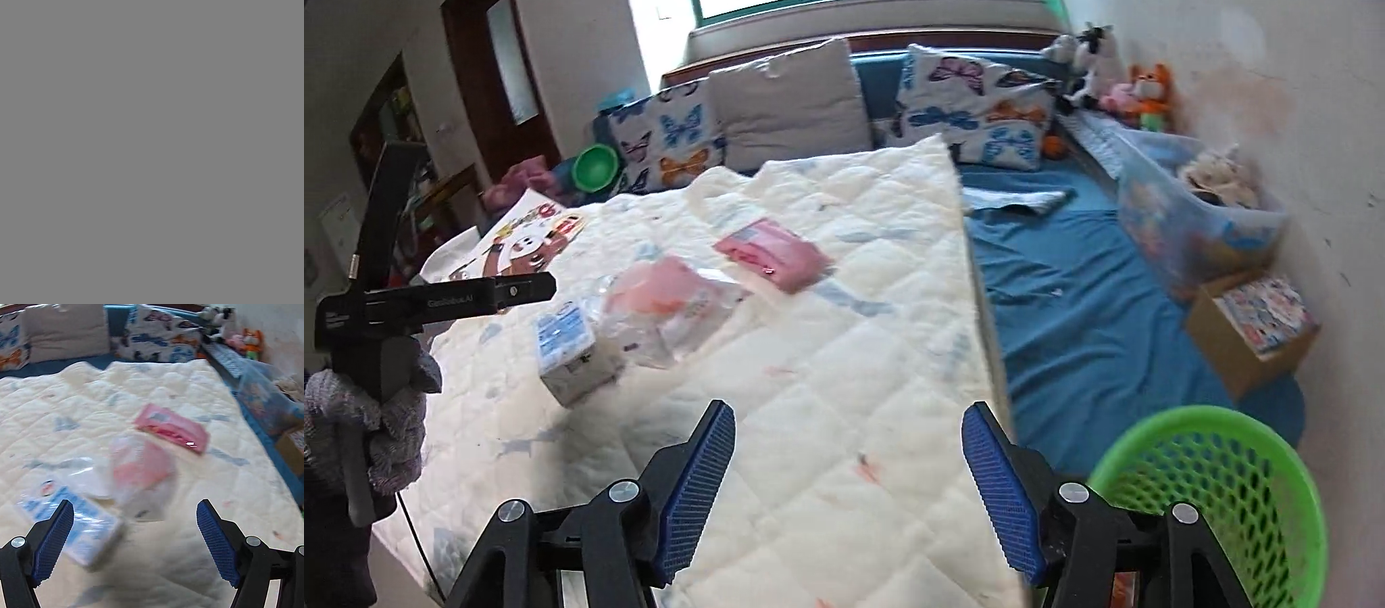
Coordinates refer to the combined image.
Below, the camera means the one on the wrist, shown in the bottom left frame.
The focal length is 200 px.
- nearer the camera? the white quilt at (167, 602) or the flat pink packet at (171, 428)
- The white quilt, it seems.
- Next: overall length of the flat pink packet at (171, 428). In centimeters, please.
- Maybe 12.7 centimeters.
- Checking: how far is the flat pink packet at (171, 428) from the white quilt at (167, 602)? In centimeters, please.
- 25.4 centimeters or so.
